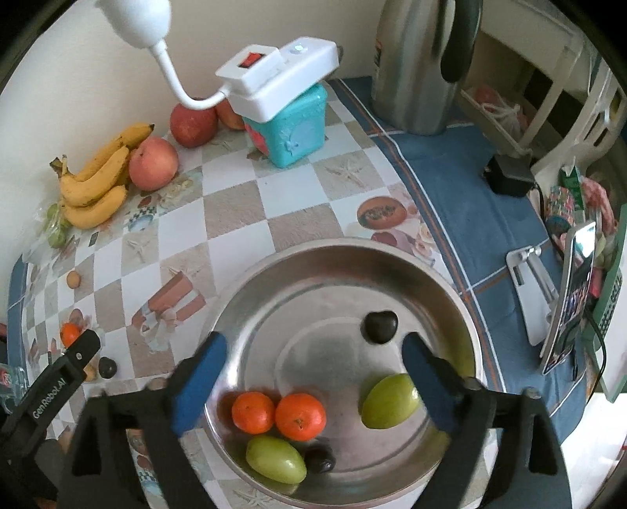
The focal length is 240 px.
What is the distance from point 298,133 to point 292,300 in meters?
0.169

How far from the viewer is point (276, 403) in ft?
0.607

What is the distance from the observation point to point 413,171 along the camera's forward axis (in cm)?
25.2

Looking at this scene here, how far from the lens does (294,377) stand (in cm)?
19.2

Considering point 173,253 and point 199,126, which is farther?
point 199,126

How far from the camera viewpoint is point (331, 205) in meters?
0.241

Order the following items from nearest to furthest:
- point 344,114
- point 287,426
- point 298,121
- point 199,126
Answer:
point 287,426
point 298,121
point 199,126
point 344,114

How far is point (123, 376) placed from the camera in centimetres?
19.5

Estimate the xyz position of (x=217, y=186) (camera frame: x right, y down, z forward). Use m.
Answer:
(-0.114, -0.099, 0.259)

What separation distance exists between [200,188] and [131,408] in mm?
266

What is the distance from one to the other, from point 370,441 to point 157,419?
0.186 meters

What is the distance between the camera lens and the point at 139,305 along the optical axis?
0.219 metres

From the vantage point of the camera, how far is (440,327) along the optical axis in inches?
7.24

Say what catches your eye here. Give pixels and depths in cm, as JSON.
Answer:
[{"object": "steel bowl", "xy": [450, 289], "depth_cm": 17.4}]

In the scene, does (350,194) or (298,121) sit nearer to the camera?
(298,121)

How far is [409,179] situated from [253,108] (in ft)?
0.604

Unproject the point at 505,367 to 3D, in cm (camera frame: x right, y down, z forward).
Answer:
(20.1, 10.3, 17.4)

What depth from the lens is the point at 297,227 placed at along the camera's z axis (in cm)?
23.4
